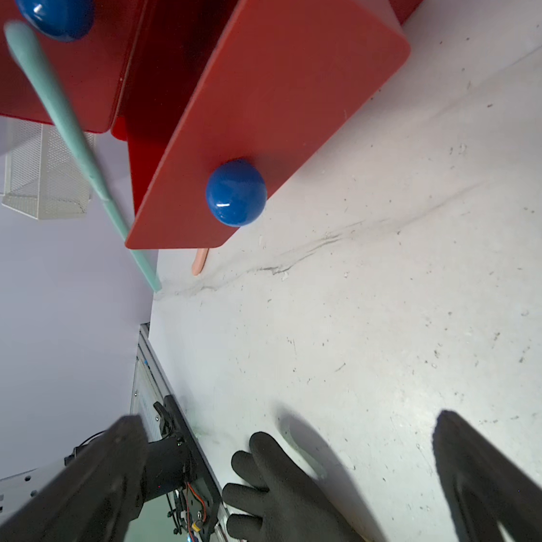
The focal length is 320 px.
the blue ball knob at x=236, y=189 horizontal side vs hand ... left
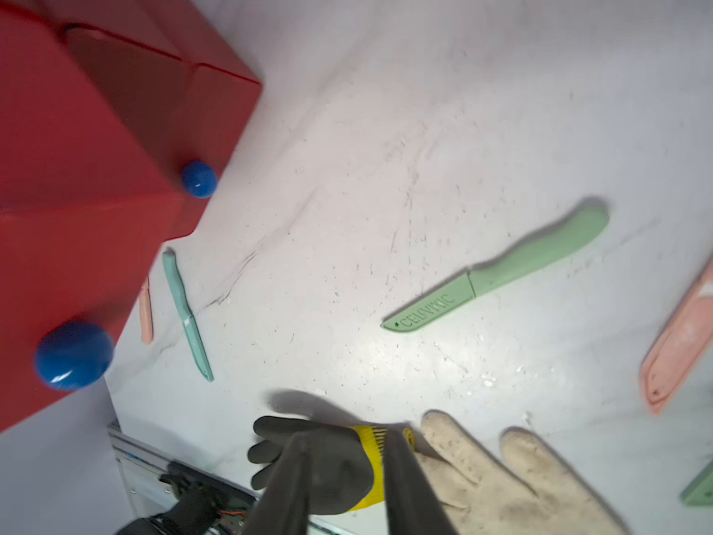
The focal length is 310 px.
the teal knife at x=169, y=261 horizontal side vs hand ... left
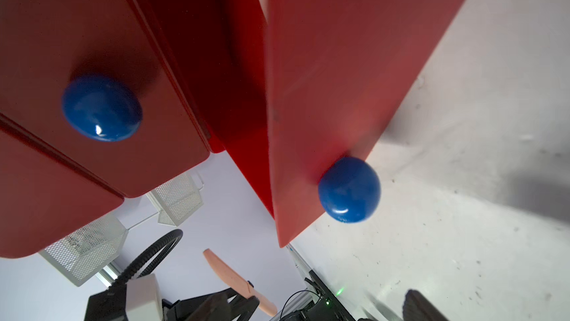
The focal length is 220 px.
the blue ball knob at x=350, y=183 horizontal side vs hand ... right
